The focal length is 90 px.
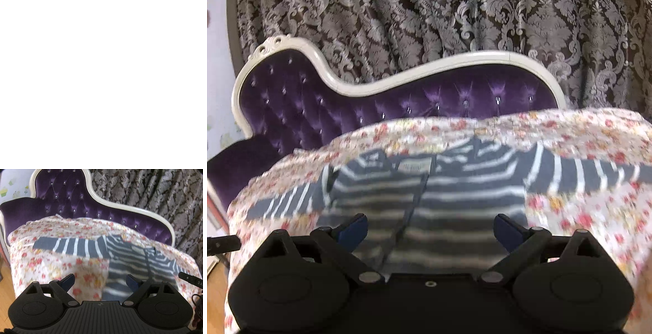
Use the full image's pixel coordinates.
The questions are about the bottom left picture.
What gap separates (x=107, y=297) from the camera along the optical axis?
0.730ft

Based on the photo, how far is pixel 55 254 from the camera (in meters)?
0.308

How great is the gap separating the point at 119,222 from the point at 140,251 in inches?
12.05

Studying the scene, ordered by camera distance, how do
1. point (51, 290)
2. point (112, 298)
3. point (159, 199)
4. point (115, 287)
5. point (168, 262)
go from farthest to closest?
point (159, 199) → point (168, 262) → point (115, 287) → point (112, 298) → point (51, 290)

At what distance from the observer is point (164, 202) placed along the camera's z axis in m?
0.523

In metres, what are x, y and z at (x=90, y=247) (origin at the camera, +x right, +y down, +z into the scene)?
(-0.038, -0.023, 0.362)

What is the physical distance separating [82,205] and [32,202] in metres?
0.378

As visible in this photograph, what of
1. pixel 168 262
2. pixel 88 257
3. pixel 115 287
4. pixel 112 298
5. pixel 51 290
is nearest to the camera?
pixel 51 290

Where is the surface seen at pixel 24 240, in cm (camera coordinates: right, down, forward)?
(-34.5, -5.9, 32.5)

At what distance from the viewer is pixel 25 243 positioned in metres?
0.315

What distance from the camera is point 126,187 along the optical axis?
542 mm

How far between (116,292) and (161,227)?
63.9cm

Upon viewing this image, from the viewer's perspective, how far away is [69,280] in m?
0.122

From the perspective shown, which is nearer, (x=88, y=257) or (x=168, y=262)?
(x=88, y=257)

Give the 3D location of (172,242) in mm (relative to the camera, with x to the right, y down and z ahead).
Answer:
(630, -95, 641)

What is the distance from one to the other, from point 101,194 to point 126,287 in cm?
66.4

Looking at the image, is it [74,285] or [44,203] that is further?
[44,203]

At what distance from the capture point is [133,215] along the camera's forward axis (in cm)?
61.1

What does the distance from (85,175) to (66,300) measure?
79.2cm

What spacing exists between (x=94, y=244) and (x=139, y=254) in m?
0.211

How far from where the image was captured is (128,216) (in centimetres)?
62.2

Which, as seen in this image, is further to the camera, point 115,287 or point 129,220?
point 129,220

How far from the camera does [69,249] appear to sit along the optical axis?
1.095 feet
